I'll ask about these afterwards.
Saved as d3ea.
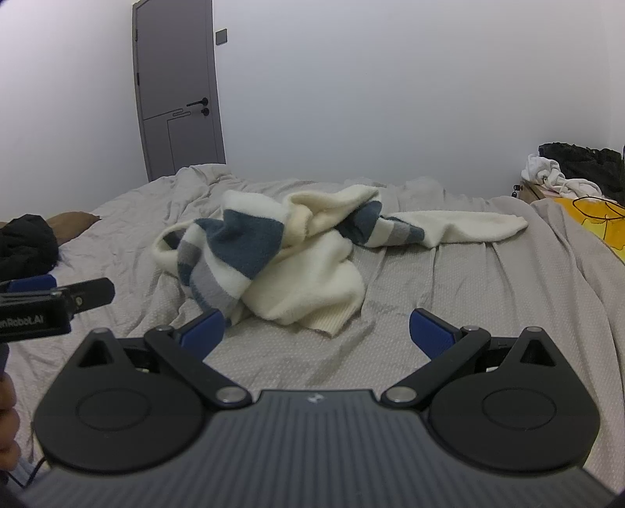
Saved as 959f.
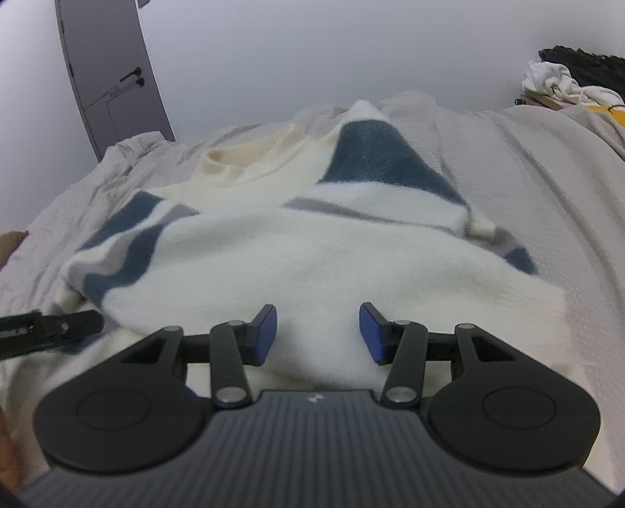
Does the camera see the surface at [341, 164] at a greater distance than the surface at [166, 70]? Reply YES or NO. NO
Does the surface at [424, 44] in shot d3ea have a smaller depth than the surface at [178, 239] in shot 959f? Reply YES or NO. NO
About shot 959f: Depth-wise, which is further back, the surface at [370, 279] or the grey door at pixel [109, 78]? The grey door at pixel [109, 78]
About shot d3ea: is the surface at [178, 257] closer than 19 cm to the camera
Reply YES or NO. NO
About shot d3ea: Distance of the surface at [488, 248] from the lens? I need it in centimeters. 50.3 cm
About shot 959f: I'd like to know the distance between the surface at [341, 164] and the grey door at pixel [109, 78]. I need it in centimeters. 179.4 cm
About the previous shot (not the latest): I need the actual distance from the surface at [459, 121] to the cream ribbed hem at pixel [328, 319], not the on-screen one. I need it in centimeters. 104.6 cm
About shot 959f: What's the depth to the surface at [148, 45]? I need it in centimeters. 101.0 cm
